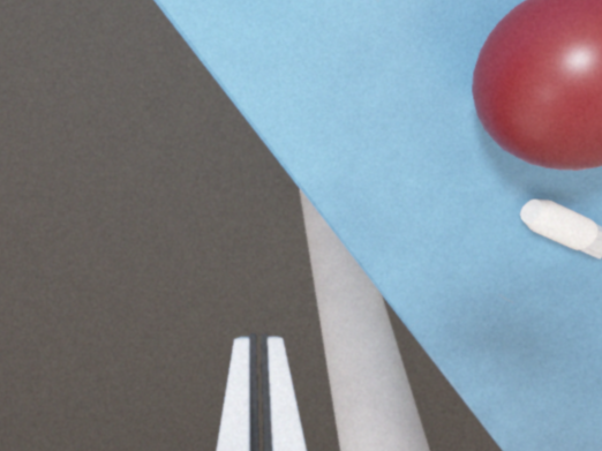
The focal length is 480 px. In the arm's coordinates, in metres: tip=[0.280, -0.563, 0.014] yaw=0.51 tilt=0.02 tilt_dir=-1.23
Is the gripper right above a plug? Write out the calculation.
Plug: at (569, 227)
Where the gripper would land: (253, 106)
Error right in the image: about 0.131 m
Error up in the image: about -0.053 m
Image right, in the arm's axes = (cos(yaw), sin(yaw)) = (cos(0.51), sin(0.51)) = (0.873, 0.488)
Image up, in the arm's axes = (-sin(yaw), cos(yaw)) = (-0.488, 0.873)
Move = error right * image right + error up * image up = 0.131 * (0.873, 0.488) + (-0.053) * (-0.488, 0.873) = (0.140, 0.018) m
New position = tip + move = (0.280, -0.563) + (0.140, 0.018) = (0.420, -0.545) m
Distance to move = sqrt(0.140^2 + 0.018^2) = 0.141 m
Lined up (within 0.02 m)? 0.141 >= 0.02, so no
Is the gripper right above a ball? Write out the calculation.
Ball: at (556, 76)
Where the gripper would land: (253, 106)
Error right in the image: about 0.080 m
Error up in the image: about 0.029 m
Image right, in the arm's axes = (cos(yaw), sin(yaw)) = (cos(0.51), sin(0.51)) = (0.873, 0.488)
Image up, in the arm's axes = (-sin(yaw), cos(yaw)) = (-0.488, 0.873)
Move = error right * image right + error up * image up = 0.080 * (0.873, 0.488) + 0.029 * (-0.488, 0.873) = (0.056, 0.064) m
New position = tip + move = (0.280, -0.563) + (0.056, 0.064) = (0.336, -0.499) m
Distance to move = sqrt(0.056^2 + 0.064^2) = 0.085 m
Lined up (within 0.02 m)? 0.085 >= 0.02, so no
